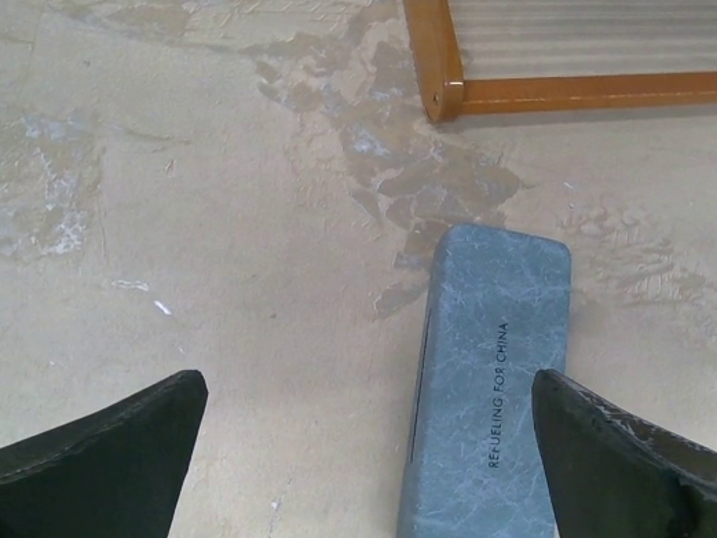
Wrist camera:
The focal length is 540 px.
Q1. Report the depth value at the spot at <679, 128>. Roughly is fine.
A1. approximately 33 centimetres

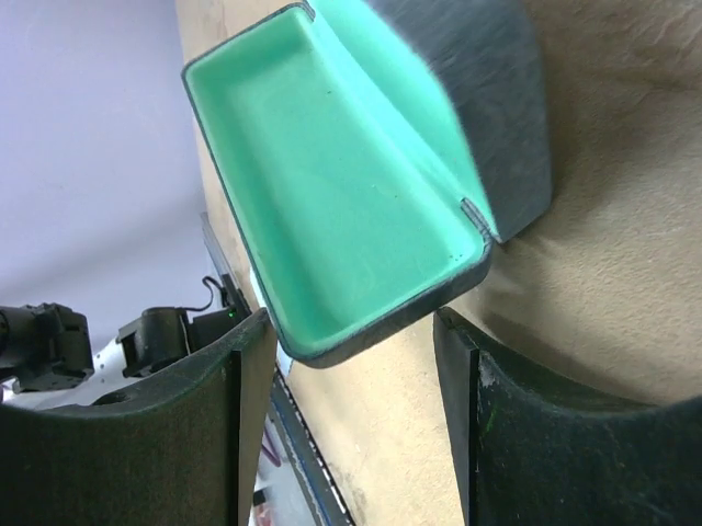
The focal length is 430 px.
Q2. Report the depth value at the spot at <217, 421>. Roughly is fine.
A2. approximately 8 centimetres

